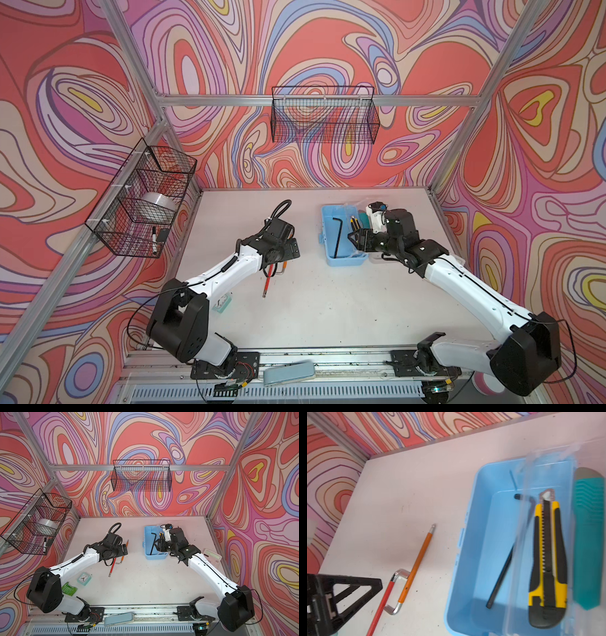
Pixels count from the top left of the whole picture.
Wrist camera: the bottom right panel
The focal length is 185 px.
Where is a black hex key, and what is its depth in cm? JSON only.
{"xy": [501, 577], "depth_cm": 31.4}
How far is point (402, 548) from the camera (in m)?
0.463
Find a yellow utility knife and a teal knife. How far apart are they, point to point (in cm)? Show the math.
Yellow utility knife: at (548, 565), depth ≈ 20.9 cm
Teal knife: at (586, 542), depth ≈ 20.0 cm
Offset across the image ≈ 4.5 cm
Depth offset = 20.9 - 20.0 = 0.9 cm
Straight-line distance = √(offset across the image² + depth offset²) = √(4.5² + 0.9²) = 4.6 cm
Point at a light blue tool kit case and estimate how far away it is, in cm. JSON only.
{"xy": [456, 582], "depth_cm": 28.1}
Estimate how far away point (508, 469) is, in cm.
32.2
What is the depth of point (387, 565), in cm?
47.0
